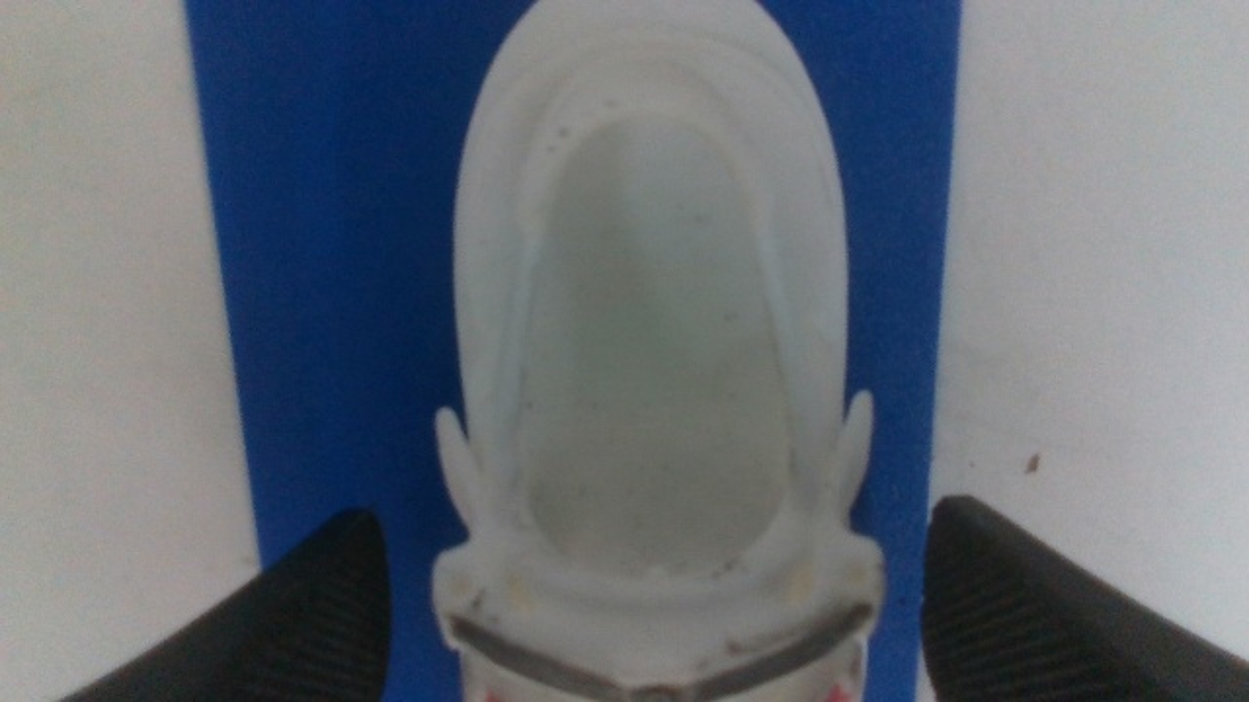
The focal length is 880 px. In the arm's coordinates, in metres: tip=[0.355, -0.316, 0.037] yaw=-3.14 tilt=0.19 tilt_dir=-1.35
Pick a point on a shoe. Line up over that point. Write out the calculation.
Shoe: pixel (654, 351)
Spot straight below the gripper: (662, 526)
Gap right in the picture ≈ 0.000 m
Gap up in the picture ≈ 0.026 m
Picture right, in the arm's axes = (cos(yaw), sin(yaw)) = (cos(-3.14), sin(-3.14)) = (-1.000, -0.002)
Picture up, in the arm's axes = (-sin(yaw), cos(yaw)) = (0.002, -1.000)
Move = gap right * picture right + gap up * picture up = 0.000 * (-1.000, -0.002) + 0.026 * (0.002, -1.000) = (0.000, -0.026) m
New position = tip + move = (0.355, -0.316) + (0.000, -0.026) = (0.355, -0.342) m
Distance to move = sqrt(0.000^2 + (-0.026)^2) = 0.026 m
Lined up before moving (within 0.02 m)? 0.026 >= 0.02, so no
